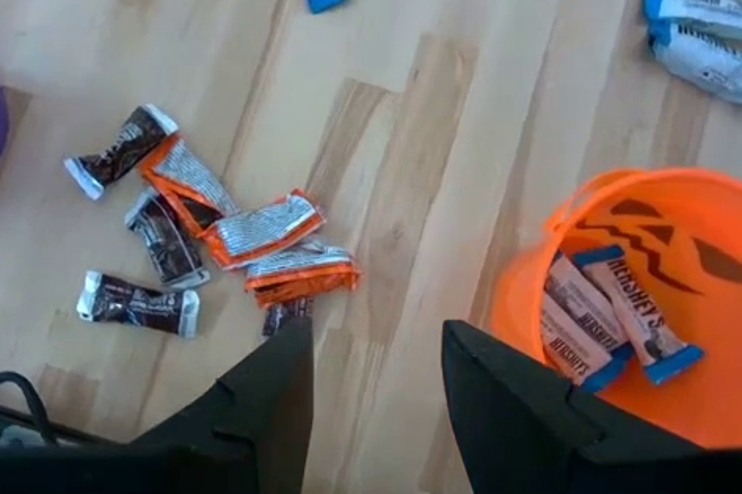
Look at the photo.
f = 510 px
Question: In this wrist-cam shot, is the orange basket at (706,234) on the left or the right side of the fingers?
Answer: right

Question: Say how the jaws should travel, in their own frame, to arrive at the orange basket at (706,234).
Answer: 7.7 in to the right, then 1.2 in down, then 6.6 in forward

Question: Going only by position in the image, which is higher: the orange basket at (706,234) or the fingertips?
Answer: the orange basket at (706,234)

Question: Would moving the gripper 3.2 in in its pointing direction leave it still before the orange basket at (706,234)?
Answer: yes

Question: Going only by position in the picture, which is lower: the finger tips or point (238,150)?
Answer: the finger tips

